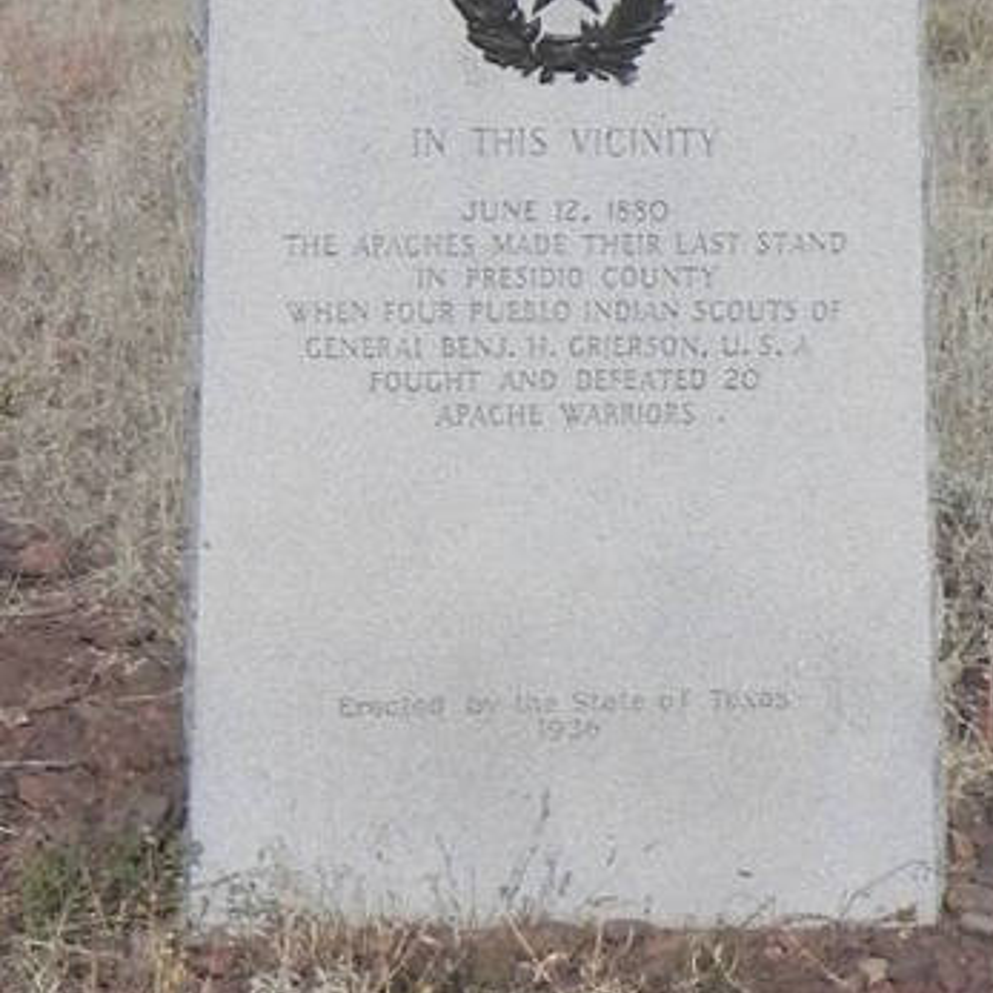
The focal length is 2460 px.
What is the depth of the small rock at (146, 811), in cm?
381.5
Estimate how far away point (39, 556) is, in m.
4.72
